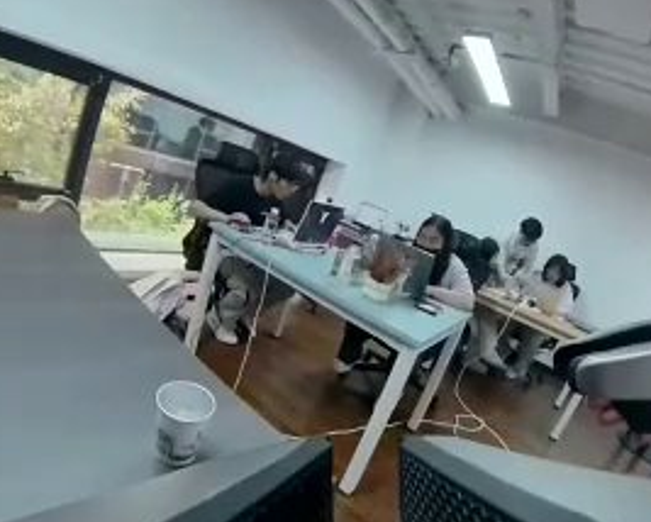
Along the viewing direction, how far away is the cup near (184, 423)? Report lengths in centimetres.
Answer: approximately 40.4 centimetres
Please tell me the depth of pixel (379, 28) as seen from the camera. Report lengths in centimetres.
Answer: approximately 269.0 centimetres
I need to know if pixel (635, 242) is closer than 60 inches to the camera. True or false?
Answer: false
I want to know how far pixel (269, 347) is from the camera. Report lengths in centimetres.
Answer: approximately 233.8 centimetres
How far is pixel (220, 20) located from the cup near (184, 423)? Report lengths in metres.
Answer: approximately 2.696 metres
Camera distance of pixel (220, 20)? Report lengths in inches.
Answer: approximately 89.4 inches
